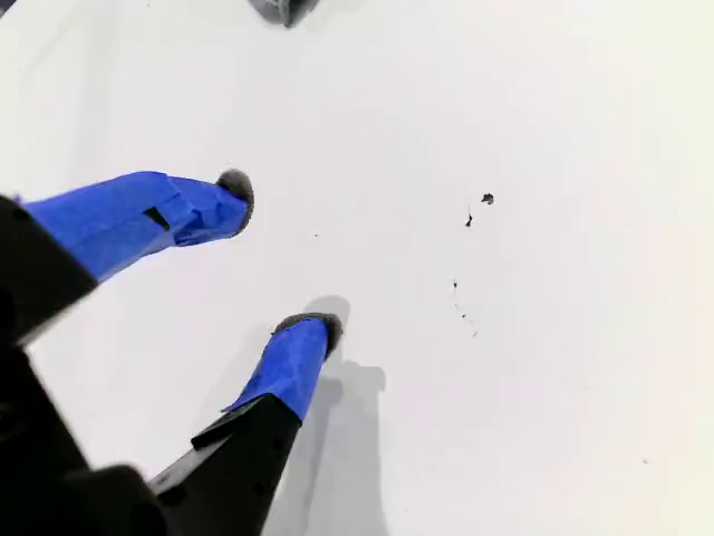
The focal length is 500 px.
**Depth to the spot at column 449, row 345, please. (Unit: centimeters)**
15 cm

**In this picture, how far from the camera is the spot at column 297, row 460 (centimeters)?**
17 cm

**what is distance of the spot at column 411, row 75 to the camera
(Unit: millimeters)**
185 mm

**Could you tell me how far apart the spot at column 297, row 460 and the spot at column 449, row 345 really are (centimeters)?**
6 cm

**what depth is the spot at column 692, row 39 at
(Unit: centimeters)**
14 cm

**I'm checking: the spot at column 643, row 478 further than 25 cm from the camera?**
No

